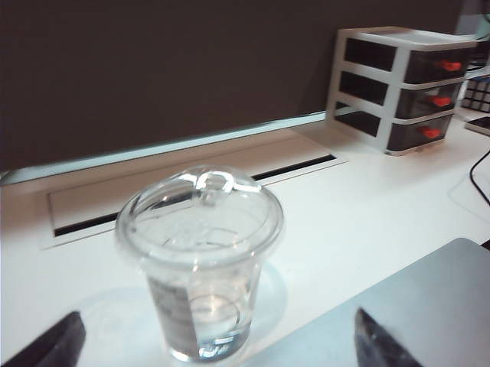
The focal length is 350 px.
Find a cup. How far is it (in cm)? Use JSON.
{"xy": [201, 260], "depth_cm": 17.4}
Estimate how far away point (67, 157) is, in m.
0.44
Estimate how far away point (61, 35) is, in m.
0.38
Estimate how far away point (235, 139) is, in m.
0.57
